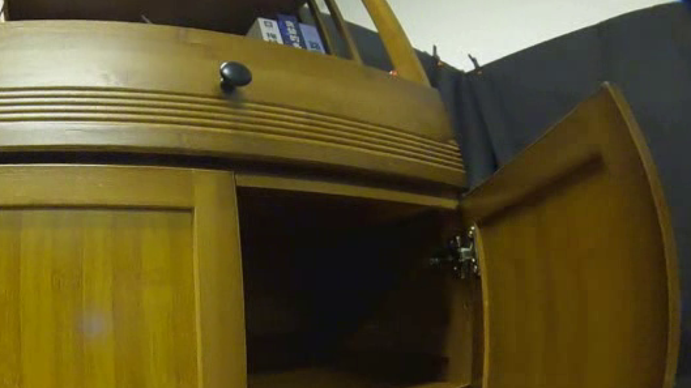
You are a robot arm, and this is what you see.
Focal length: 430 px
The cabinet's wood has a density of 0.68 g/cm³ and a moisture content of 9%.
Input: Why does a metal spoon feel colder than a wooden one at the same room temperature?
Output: Metal conducts heat away from your hand faster than wood does.
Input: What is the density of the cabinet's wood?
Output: 0.68 g/cm³
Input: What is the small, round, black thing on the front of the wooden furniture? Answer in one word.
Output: Knob
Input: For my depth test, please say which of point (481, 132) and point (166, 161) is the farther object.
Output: Point (481, 132) is farther.
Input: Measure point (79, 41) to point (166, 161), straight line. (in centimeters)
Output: 14.3 cm
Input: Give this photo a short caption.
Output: Wooden cabinet with one door open
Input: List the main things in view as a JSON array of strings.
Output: ["wooden cabinet", "open door", "closed door", "drawer", "black knob", "metal hinge", "small boxes", "dark curtain", "white wall"]
